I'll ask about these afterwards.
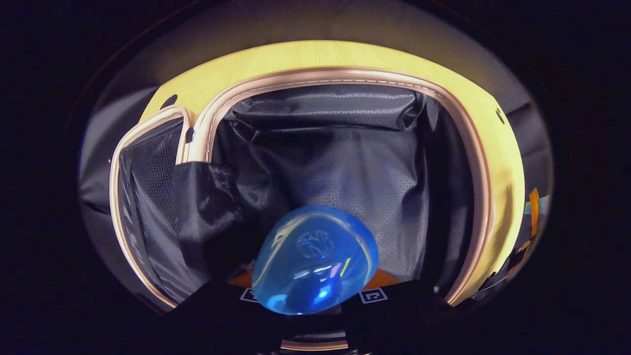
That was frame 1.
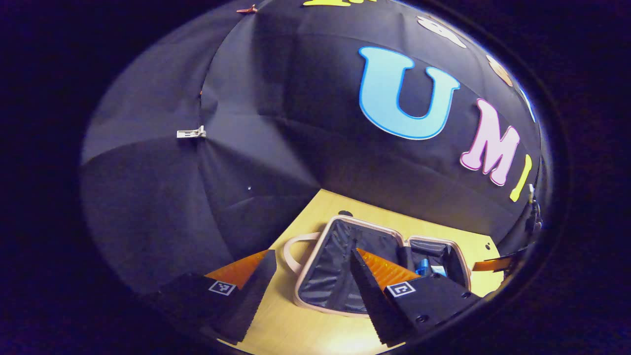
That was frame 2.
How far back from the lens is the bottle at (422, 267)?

28.8 centimetres from the camera.

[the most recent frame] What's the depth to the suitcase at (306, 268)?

Maybe 25.0 centimetres.

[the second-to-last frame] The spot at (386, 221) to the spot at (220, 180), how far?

Looks like 14.7 centimetres.

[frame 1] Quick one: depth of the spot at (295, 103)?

11.2 centimetres from the camera.

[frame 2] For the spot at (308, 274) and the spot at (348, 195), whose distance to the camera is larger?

The spot at (348, 195) sits farther back.

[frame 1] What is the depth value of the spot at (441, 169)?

About 11.5 centimetres from the camera.

